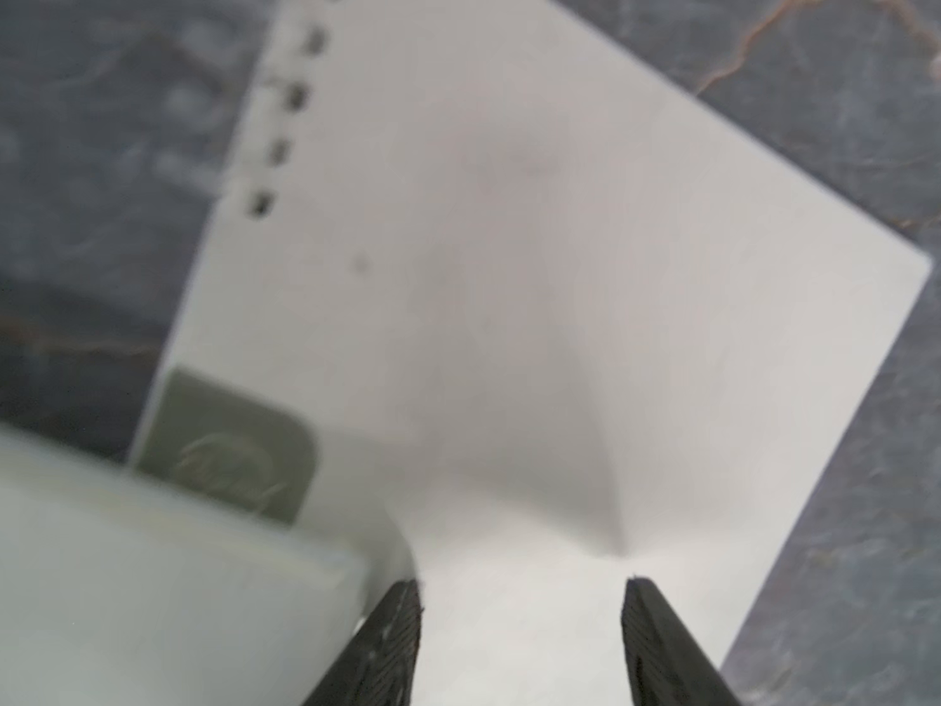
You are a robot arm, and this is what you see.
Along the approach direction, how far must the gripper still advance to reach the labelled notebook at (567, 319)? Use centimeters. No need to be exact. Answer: Approx. 3cm.
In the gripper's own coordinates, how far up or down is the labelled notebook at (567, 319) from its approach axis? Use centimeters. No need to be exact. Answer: Up 5cm.
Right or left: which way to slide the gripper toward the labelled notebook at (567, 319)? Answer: Right.
